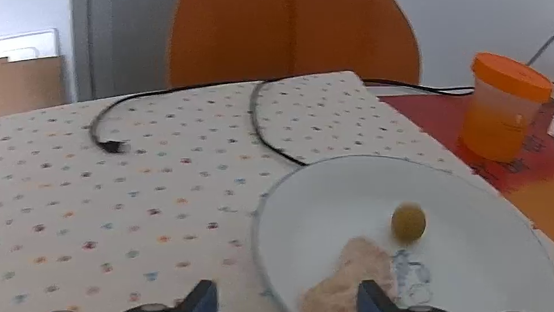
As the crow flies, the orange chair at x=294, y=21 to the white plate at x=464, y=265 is 22.4 in.
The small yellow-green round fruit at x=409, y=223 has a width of 1.0 in.
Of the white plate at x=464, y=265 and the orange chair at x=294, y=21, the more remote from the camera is the orange chair.
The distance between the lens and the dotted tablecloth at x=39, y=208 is 11.2 in.
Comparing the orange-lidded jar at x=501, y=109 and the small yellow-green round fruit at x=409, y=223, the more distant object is the orange-lidded jar.
